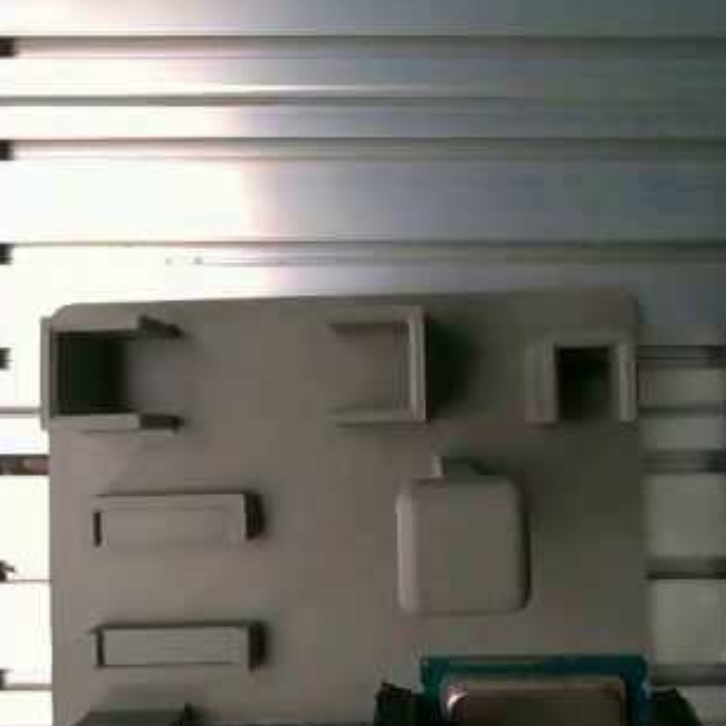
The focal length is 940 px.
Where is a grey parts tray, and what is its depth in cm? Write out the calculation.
Position in the image: (318, 493)
Edge pixels: (53, 572), (641, 553)
Size in pixels = sqrt((641 - 53)^2 + (572 - 553)^2) = 588 px
Physical size ≈ 21.5 cm
Depth = focal length * physical size / size in pixels = 940 * 21.5 / 588 = 34.4 cm
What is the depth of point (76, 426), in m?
0.304
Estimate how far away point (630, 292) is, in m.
0.351
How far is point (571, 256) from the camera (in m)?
0.352
